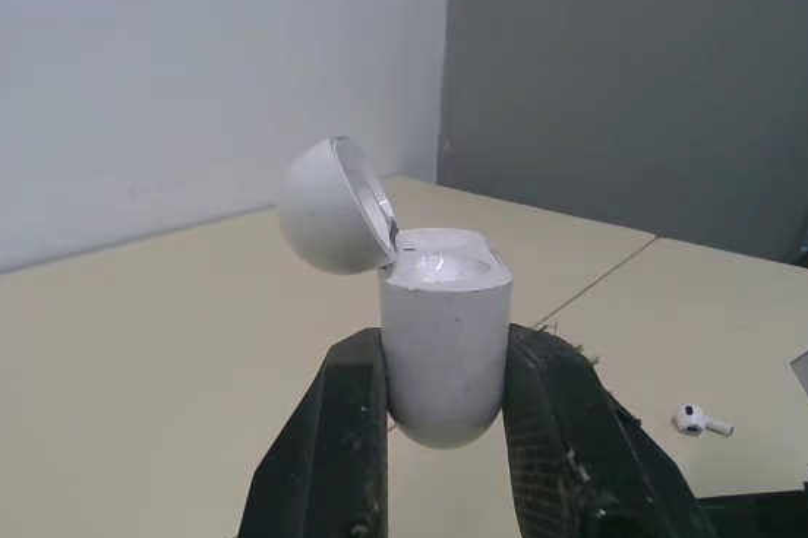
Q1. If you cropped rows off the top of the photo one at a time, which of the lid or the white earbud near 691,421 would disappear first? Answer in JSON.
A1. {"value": "the lid"}

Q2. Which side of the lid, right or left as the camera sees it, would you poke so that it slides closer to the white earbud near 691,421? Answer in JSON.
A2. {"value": "left"}

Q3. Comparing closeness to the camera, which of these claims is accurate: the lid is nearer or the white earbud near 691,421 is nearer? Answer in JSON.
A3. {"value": "the lid is nearer"}

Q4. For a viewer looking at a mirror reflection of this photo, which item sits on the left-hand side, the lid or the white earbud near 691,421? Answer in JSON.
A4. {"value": "the white earbud"}

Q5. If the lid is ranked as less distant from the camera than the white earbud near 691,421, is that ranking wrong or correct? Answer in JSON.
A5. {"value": "correct"}

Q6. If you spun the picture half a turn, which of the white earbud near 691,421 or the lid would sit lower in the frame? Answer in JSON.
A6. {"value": "the lid"}

